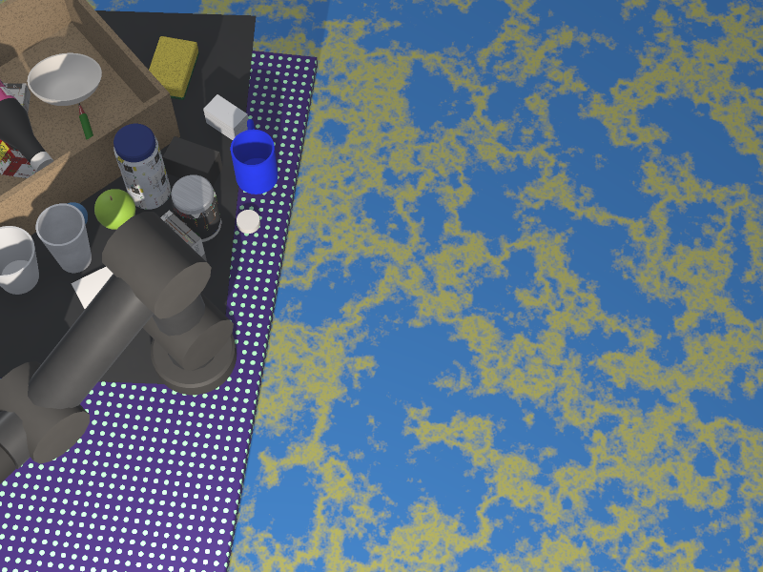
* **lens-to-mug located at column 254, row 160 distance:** 2.09 meters.
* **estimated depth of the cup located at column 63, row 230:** 1.99 meters.
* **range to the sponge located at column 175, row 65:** 2.14 meters.
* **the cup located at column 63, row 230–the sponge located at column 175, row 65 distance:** 0.34 meters.
